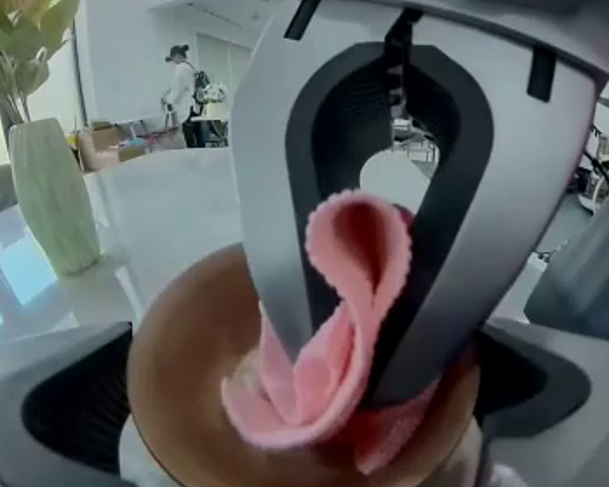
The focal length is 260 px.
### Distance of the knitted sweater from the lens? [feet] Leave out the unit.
Not found.

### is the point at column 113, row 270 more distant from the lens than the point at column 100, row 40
No.

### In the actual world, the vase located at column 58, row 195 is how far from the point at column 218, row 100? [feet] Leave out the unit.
5.2

